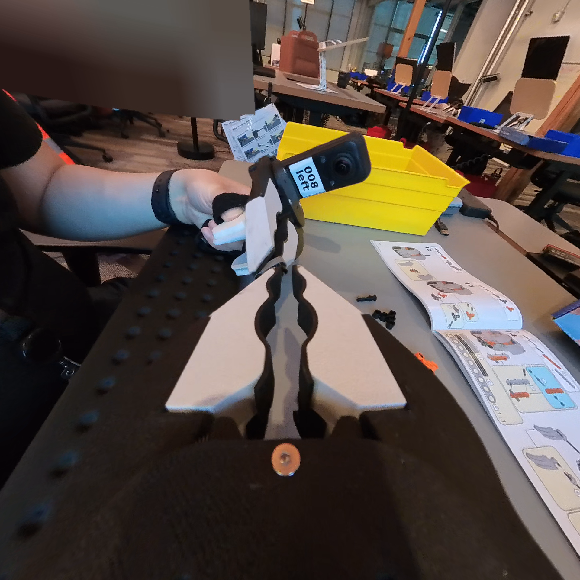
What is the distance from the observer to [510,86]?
4.84 metres

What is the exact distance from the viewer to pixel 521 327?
0.964ft

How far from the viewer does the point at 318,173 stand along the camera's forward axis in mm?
257

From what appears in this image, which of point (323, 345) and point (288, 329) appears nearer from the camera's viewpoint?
point (323, 345)

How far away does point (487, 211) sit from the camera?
1.750 feet

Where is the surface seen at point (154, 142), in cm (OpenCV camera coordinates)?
(-148.2, -161.7, 266.1)

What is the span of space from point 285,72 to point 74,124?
2141 mm

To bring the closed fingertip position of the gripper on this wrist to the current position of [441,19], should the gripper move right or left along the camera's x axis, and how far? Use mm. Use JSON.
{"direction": "right", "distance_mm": 1329}

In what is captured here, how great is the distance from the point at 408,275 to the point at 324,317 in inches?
11.35

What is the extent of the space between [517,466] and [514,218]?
0.62 metres

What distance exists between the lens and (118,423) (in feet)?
0.20

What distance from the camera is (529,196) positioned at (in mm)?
3050

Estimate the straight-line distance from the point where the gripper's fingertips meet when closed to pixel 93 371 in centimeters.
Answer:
15.1

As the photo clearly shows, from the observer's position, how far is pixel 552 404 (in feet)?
0.73

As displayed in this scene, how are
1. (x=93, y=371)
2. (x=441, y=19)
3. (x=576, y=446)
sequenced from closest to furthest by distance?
(x=93, y=371) → (x=576, y=446) → (x=441, y=19)

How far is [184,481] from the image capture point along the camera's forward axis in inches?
1.85

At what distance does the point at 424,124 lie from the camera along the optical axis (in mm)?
2786

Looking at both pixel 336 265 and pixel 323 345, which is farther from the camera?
pixel 336 265

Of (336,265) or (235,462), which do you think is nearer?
(235,462)

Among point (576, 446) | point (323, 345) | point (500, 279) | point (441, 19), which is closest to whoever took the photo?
point (323, 345)

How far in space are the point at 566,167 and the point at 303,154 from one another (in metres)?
2.41

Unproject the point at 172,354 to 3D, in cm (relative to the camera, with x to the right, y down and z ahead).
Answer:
(-3.8, 2.1, 7.9)

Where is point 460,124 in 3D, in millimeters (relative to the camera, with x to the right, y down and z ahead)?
(1533, -1487, 2191)

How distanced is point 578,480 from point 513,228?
52.9cm

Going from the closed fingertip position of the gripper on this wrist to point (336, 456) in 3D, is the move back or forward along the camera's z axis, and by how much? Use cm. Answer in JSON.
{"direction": "back", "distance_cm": 10.3}

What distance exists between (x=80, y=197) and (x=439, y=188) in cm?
49.8

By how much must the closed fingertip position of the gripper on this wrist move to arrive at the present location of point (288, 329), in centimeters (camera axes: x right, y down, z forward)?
(0.0, 5.3, 9.1)
